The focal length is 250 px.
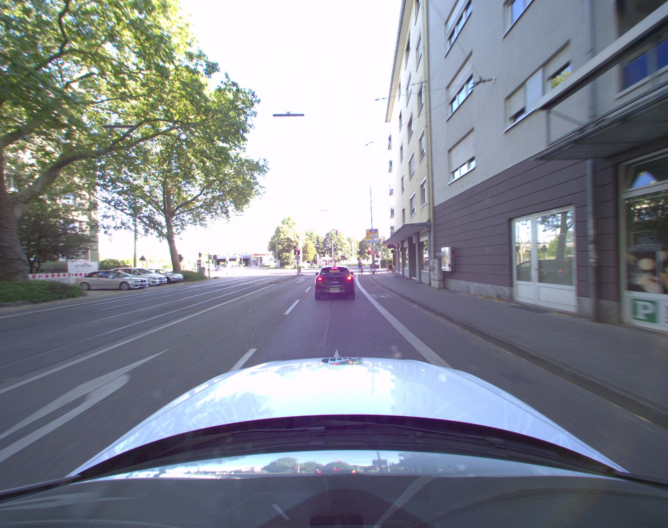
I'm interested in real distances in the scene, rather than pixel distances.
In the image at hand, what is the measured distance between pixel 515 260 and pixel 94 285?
976 inches

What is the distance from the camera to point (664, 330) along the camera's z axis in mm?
4069

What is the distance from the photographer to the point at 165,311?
8.42m

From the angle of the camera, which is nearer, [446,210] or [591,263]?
[591,263]

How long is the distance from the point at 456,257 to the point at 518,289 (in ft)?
11.0

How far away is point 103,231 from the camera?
24.2 m

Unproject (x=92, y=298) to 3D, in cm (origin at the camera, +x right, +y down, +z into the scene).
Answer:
(-1422, 204, 1444)

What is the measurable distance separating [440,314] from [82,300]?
18.2 m

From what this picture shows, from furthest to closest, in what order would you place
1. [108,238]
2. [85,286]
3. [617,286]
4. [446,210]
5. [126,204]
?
[108,238]
[126,204]
[85,286]
[446,210]
[617,286]

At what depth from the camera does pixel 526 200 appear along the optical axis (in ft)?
22.1

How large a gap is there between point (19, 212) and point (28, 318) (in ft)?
31.3

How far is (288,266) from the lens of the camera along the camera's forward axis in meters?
73.8

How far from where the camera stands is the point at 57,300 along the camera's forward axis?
42.5 feet

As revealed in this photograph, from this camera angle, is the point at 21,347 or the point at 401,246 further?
the point at 401,246

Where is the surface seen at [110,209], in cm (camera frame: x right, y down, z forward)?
(-2081, -478, 2284)

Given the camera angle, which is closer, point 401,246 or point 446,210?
point 446,210

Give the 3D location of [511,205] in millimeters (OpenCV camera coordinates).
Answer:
(5035, -1630, 7272)

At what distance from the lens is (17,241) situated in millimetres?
12555

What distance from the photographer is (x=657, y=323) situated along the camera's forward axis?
4.20 m

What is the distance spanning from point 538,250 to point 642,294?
2345 mm

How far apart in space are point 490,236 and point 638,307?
13.5 feet

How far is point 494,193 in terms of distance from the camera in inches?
315

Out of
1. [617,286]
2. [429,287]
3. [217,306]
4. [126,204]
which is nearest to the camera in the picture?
[617,286]
